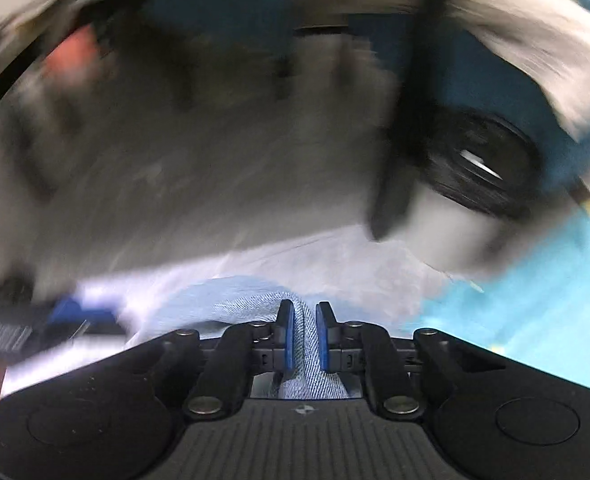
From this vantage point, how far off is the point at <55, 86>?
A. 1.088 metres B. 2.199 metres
A
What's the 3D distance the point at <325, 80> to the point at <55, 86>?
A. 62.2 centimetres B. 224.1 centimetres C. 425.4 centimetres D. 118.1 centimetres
D
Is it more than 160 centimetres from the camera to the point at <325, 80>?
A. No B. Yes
A
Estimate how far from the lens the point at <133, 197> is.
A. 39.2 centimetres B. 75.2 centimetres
B
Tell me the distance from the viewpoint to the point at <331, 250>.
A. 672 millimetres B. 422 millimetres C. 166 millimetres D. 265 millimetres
A
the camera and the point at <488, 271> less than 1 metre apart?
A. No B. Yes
B
